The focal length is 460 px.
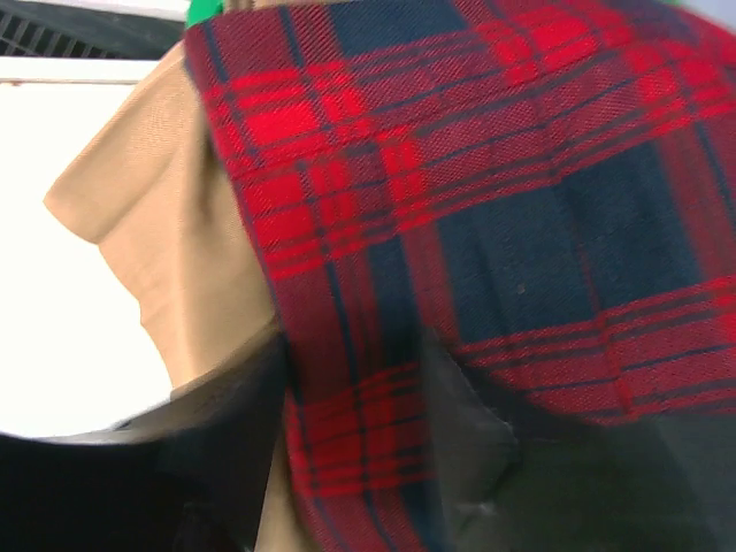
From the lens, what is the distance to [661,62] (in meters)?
0.155

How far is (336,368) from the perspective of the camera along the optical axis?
0.146 meters

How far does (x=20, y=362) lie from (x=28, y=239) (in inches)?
2.37

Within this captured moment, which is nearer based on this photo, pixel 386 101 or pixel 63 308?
pixel 386 101

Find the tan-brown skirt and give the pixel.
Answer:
(173, 230)

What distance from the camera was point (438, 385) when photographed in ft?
0.340

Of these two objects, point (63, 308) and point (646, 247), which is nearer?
point (646, 247)

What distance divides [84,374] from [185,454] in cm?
19.9

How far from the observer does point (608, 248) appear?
0.150 m

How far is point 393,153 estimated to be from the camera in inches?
5.73

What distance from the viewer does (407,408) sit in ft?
0.486

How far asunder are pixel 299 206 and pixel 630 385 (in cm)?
11.9

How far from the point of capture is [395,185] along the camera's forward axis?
0.478 ft

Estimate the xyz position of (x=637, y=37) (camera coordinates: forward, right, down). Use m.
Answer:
(0.158, 0.093, -0.084)

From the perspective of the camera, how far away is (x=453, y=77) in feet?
0.486

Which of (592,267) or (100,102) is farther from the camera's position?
(100,102)

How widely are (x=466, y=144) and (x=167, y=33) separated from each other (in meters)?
0.217

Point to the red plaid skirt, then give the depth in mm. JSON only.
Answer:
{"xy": [518, 173], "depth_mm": 149}

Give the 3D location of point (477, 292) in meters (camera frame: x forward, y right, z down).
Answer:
(0.146, 0.034, 0.004)
